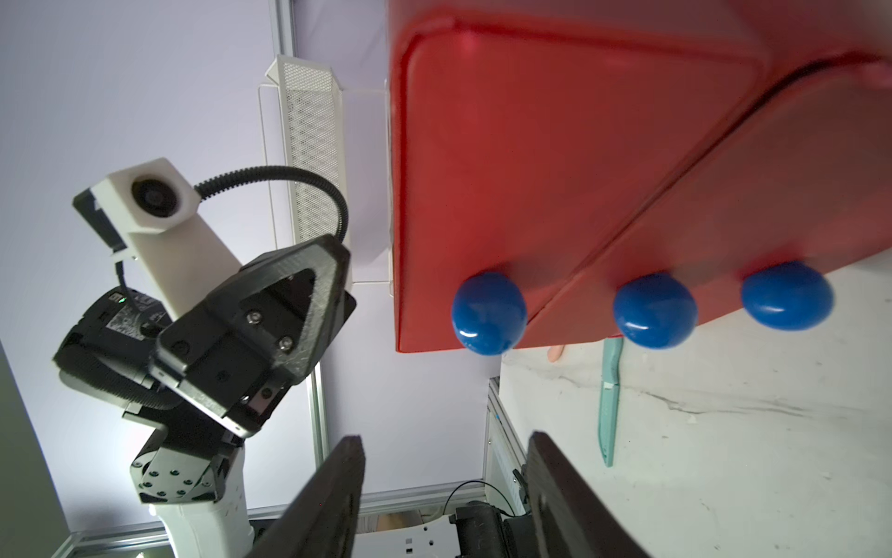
**distance left right from fingers to the top knob? (in meters) Positive means right.**
0.017

**After going 0.059 meters forward, am I still short of the top knob? Answer yes or no.**
no

